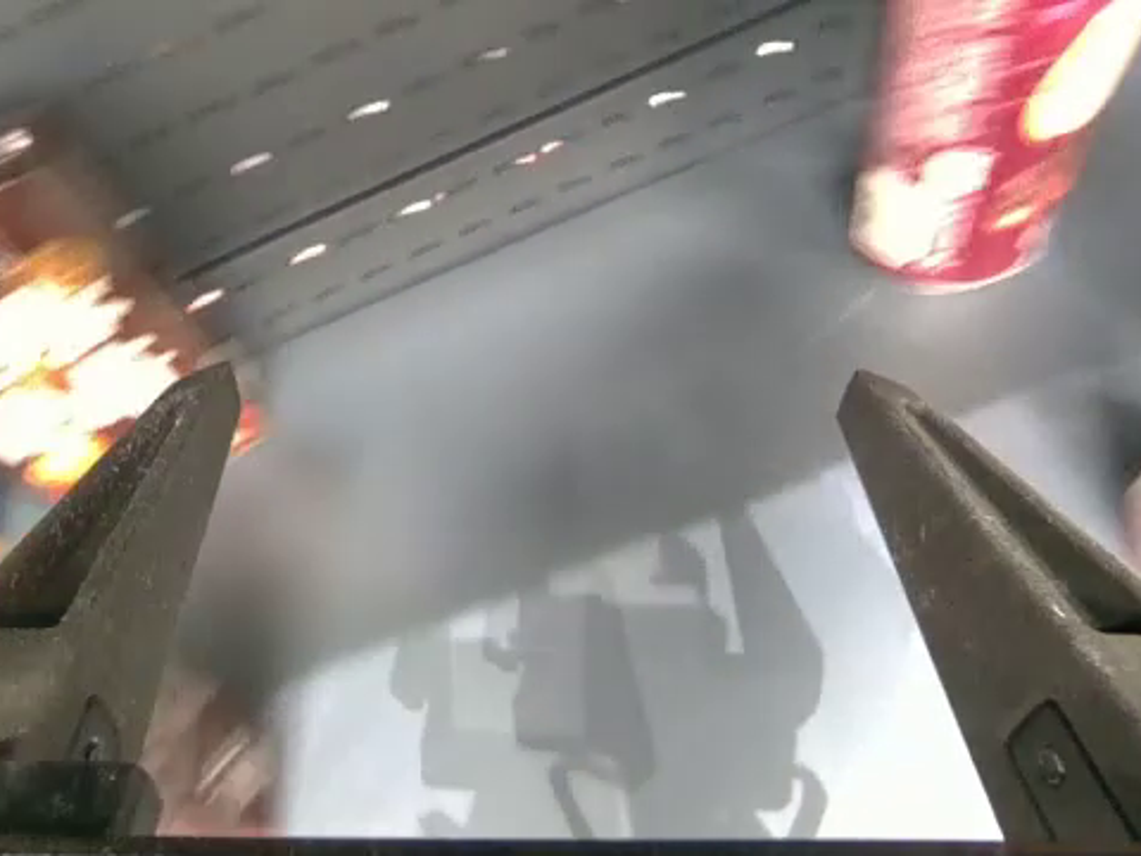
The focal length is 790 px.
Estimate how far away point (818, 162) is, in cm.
34.4
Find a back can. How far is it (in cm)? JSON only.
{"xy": [975, 120], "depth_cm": 23.5}
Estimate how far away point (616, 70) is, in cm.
31.4
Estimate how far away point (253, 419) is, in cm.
34.3
